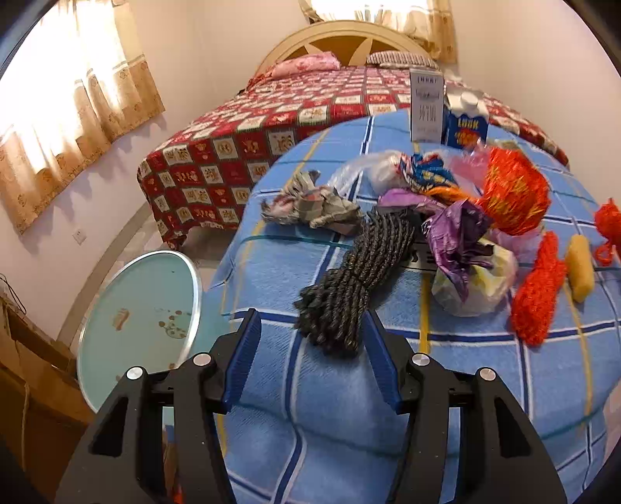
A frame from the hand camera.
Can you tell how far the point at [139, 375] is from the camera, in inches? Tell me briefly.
In this image, the depth of the point at [139, 375] is roughly 2 inches.
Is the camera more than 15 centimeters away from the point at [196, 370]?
Nope
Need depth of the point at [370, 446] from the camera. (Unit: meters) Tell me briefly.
From the lens, the point at [370, 446] is about 0.10 meters away.
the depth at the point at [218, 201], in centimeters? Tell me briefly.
Measured from the camera, the point at [218, 201] is 90 centimeters away.
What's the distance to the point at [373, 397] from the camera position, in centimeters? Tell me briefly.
The point at [373, 397] has a depth from the camera of 12 centimeters.
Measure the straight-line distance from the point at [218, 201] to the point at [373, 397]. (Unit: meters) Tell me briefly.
The estimated distance from the point at [373, 397] to the point at [218, 201] is 0.93 meters.
